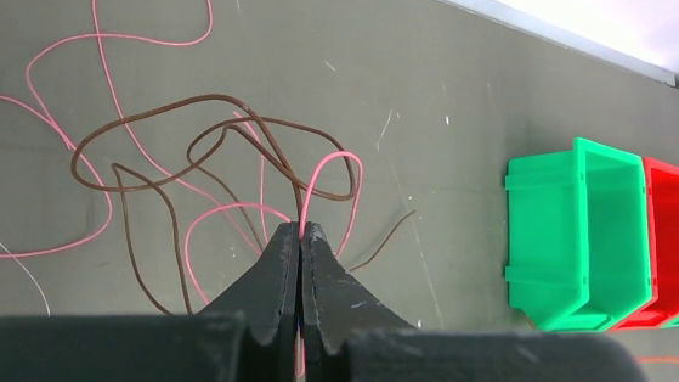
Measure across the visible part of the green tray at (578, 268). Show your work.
True span ~ 13.3 cm
Opposite edges: (509, 234), (648, 234)
Apparent span = 648 - 509 = 139 px
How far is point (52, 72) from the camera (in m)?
0.278
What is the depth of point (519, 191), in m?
0.465
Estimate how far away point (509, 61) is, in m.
0.507
